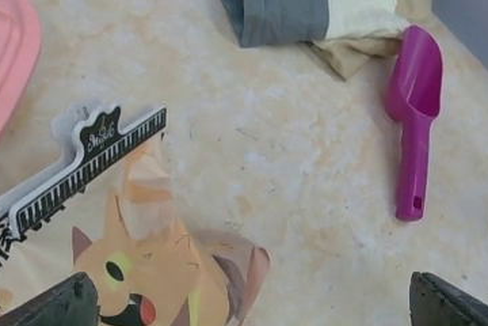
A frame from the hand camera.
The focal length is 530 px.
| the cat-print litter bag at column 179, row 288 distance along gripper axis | 90 millimeters. |
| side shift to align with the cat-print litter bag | Left 44 millimeters. |
